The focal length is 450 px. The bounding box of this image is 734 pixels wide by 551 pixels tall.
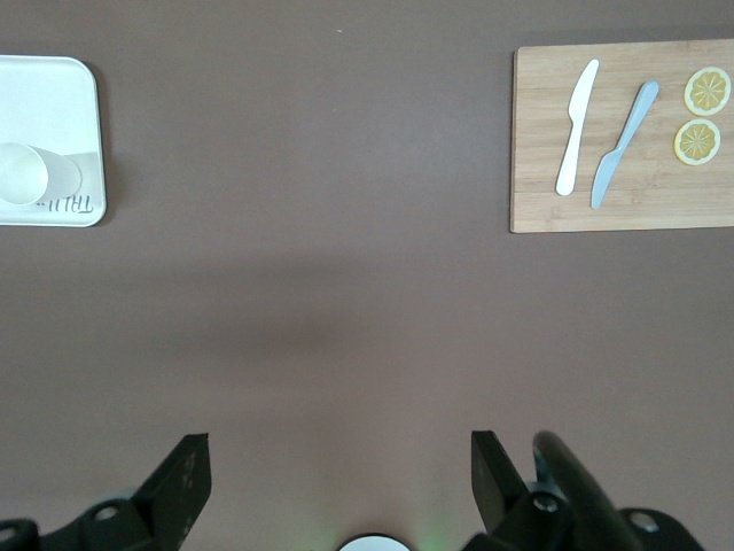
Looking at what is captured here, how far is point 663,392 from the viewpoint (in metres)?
0.662

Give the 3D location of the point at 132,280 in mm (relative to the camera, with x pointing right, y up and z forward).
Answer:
(-343, -5, 638)

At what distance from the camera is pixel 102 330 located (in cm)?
65.2

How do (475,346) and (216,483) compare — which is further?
(216,483)

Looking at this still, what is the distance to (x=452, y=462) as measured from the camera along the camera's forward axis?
2.251 feet

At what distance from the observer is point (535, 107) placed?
22.85 inches

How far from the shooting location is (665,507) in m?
0.698

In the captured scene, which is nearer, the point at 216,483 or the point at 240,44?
the point at 240,44

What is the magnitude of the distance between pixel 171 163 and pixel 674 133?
0.680 metres

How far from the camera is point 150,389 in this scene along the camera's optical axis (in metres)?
0.668

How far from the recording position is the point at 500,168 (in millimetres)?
605

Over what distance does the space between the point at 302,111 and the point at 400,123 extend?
0.133 m

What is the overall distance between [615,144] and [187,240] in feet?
1.969

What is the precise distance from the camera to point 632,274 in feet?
2.067

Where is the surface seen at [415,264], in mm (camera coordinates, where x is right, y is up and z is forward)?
(66, 18, 630)

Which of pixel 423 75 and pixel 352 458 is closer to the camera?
pixel 423 75

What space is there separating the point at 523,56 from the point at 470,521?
691mm

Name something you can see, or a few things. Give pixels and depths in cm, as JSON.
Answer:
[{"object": "tray", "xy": [69, 102], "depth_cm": 59.0}]
